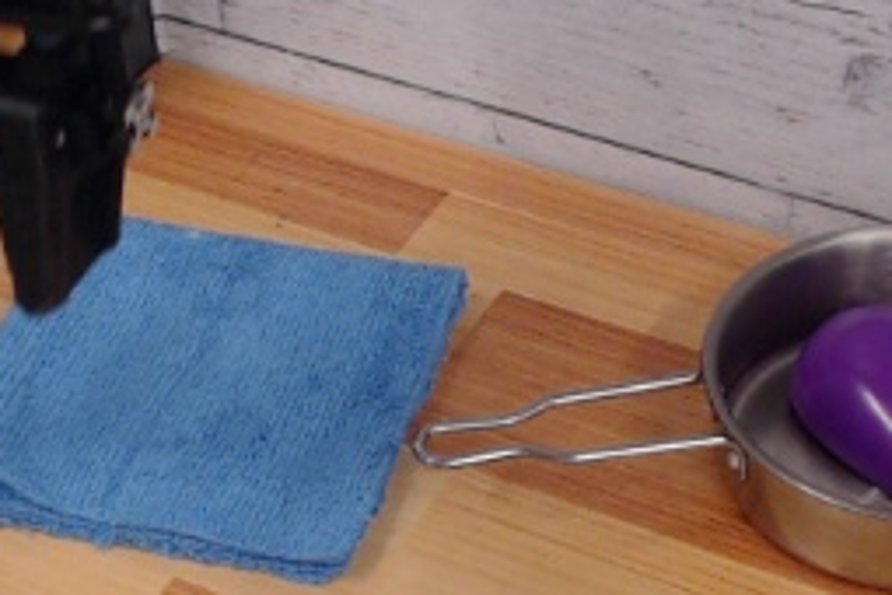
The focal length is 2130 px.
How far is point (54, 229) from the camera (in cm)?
38.9
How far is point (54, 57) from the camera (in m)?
0.376
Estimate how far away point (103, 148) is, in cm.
38.2
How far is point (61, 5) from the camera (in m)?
0.368
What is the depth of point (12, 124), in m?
0.373
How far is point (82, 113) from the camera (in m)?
0.378
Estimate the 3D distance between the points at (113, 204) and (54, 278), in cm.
2.2
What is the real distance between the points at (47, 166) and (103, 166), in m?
0.029
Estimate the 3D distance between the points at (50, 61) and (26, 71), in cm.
0.5
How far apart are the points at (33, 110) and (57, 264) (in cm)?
3.5
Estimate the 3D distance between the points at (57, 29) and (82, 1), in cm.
0.8
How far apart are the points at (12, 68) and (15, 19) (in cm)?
2.2
